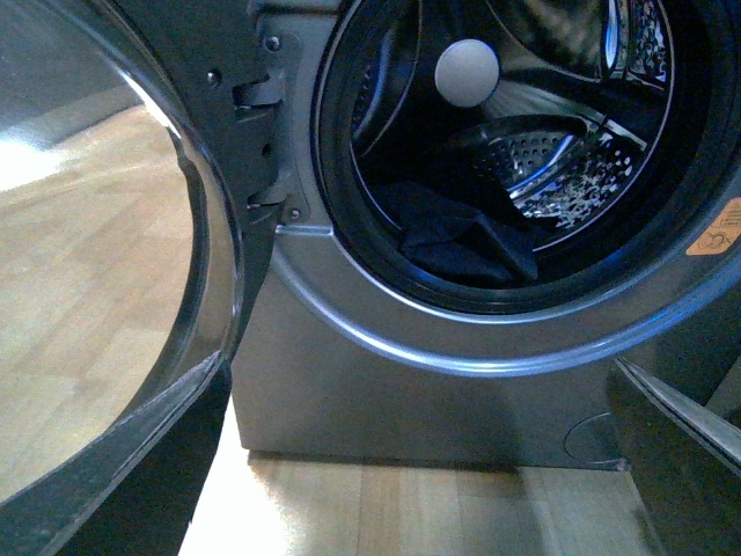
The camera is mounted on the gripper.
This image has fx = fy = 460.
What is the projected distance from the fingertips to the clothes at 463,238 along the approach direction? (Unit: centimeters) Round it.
Roughly 38 centimeters.

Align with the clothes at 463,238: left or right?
Right.

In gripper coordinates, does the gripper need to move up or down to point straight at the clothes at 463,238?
Down.

